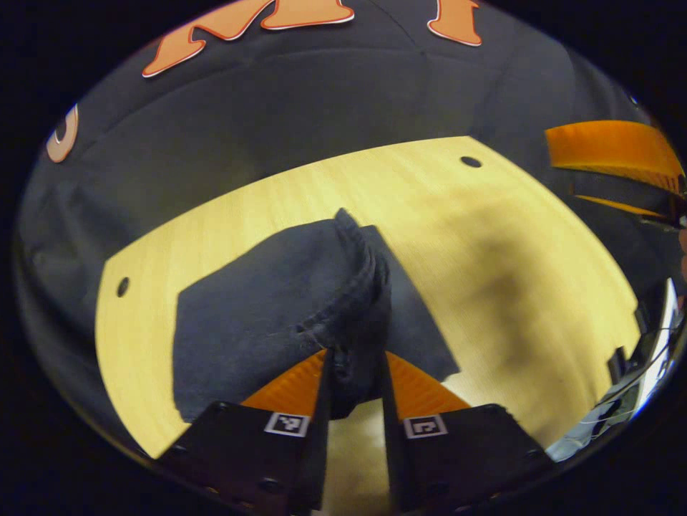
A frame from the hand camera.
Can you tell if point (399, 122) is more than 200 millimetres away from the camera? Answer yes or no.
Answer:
Yes.
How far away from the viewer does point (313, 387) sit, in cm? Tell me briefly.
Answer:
Point (313, 387) appears at a camera distance of 10.5 centimetres.
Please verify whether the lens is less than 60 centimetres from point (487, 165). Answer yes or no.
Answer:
Yes.
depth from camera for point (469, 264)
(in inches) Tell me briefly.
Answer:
Point (469, 264) lies at roughly 10.7 inches from the camera.
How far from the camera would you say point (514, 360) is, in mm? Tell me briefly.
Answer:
Along the camera's viewing axis, point (514, 360) is 186 millimetres out.
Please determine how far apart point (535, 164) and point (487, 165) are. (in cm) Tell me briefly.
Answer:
Point (535, 164) and point (487, 165) sit about 17.5 centimetres from each other.
